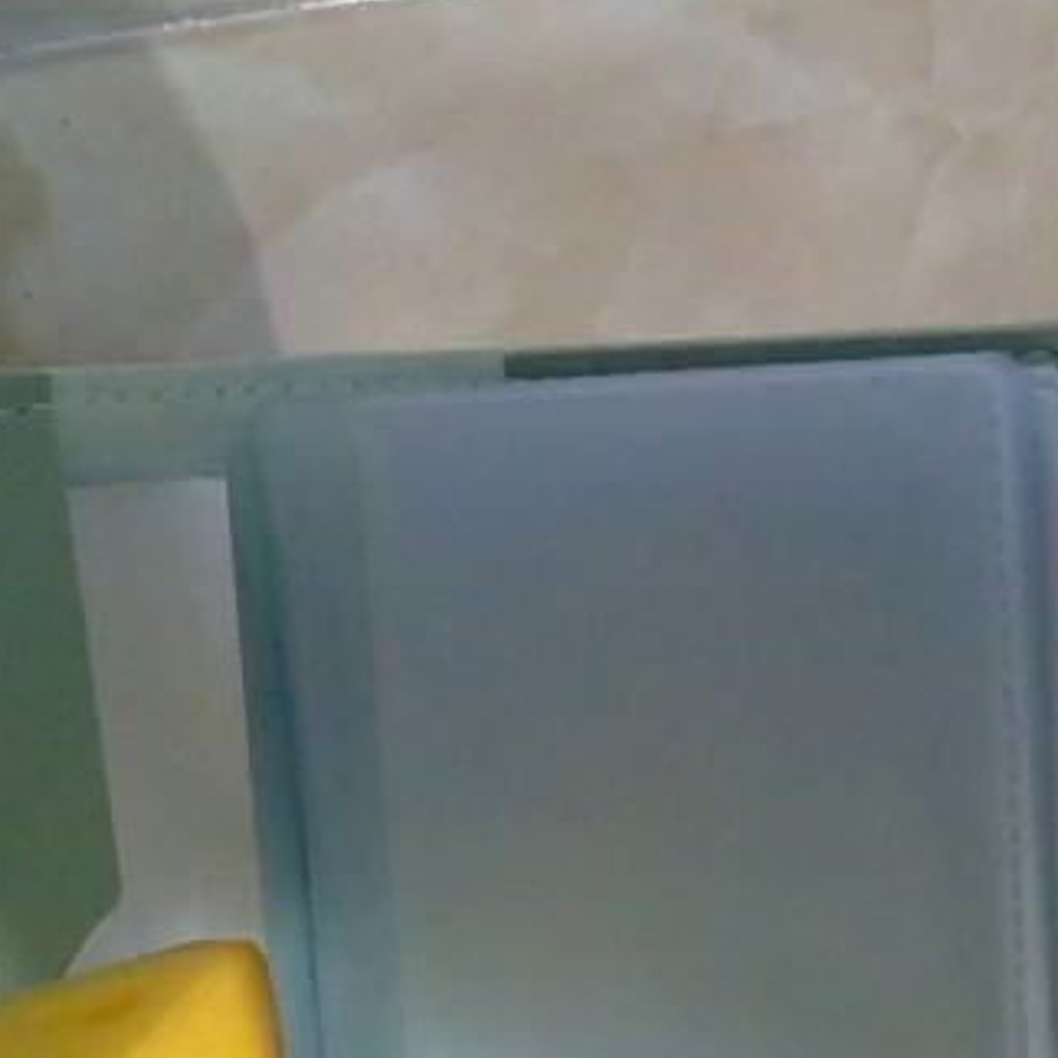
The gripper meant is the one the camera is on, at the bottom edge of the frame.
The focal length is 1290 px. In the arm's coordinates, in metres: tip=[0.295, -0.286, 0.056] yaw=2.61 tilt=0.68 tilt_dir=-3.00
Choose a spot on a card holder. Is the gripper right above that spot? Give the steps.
Card holder: at (702, 689)
Where the gripper would land: (626, 964)
Gap right in the picture ≈ 0.004 m
Gap up in the picture ≈ 0.022 m
Picture right, in the arm's axes = (cos(yaw), sin(yaw)) = (cos(2.61), sin(2.61)) = (-0.862, 0.507)
Picture up, in the arm's axes = (-sin(yaw), cos(yaw)) = (-0.507, -0.862)
Move = gap right × picture right + gap up × picture up = 0.004 × (-0.862, 0.507) + 0.022 × (-0.507, -0.862) = (-0.015, -0.017) m
Target = tip + move = (0.295, -0.286) + (-0.015, -0.017) = (0.280, -0.303) m
Length of the move = √((-0.015)² + (-0.017)²) = 0.023 m
Lined up (within 0.02 m)? 0.023 ≥ 0.02, so no
